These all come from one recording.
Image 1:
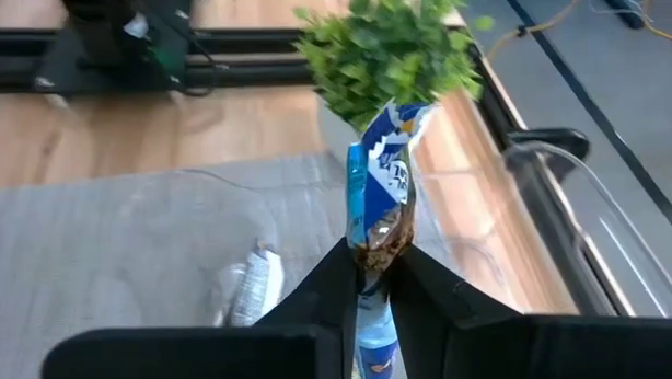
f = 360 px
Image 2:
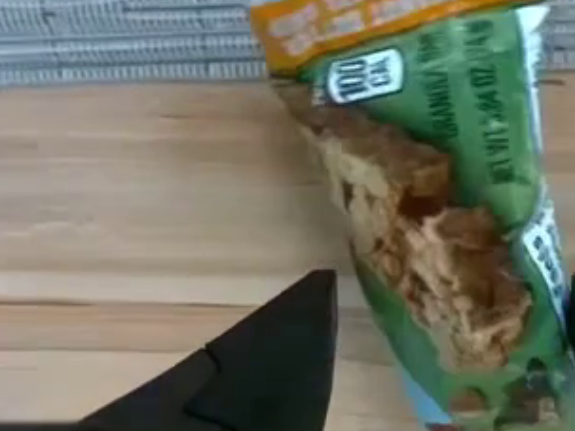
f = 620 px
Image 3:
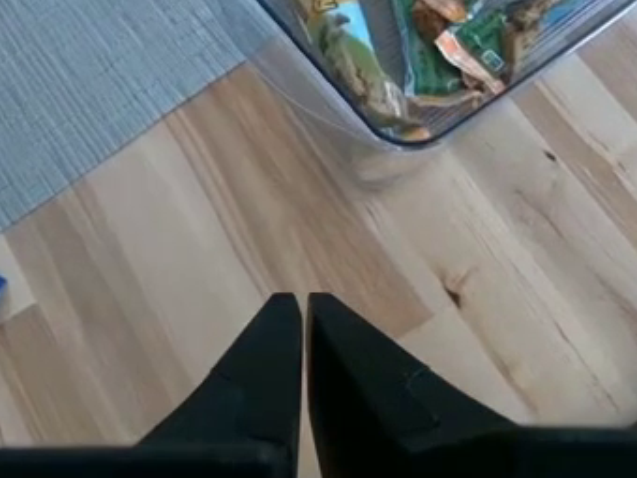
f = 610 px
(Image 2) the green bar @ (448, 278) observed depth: 8.8 cm.
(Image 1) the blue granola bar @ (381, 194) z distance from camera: 8.5 cm.
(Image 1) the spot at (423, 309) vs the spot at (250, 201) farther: The spot at (250, 201).
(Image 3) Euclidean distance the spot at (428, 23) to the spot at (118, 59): 16.9 cm.
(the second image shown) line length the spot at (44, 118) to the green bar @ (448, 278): 7.4 cm.
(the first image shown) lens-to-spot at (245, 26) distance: 43.3 cm.
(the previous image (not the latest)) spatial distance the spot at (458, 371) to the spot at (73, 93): 7.8 cm.
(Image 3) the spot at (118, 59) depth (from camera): 32.9 cm.
